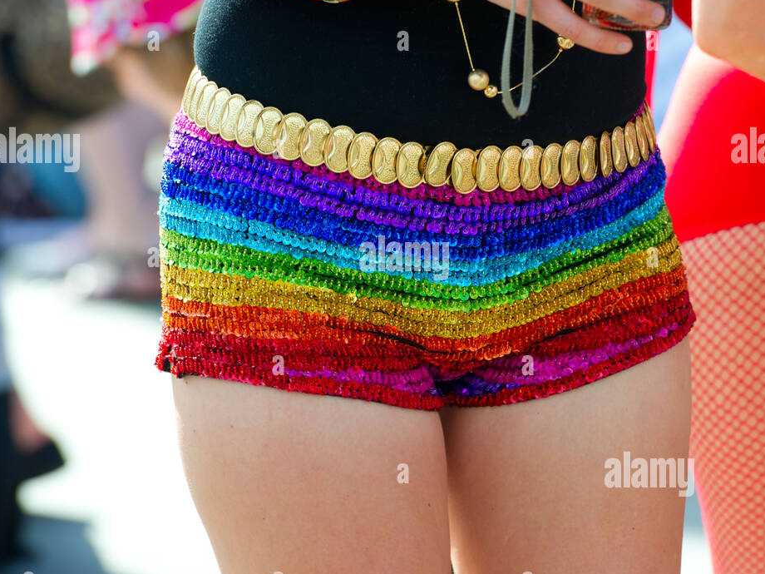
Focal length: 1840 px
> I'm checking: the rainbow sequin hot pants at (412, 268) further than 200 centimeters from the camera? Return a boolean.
False
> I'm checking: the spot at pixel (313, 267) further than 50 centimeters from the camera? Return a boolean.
True
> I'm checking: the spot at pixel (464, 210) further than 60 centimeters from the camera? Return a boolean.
True
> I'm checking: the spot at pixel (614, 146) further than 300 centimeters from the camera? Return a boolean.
False
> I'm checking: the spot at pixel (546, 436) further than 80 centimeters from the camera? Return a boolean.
True
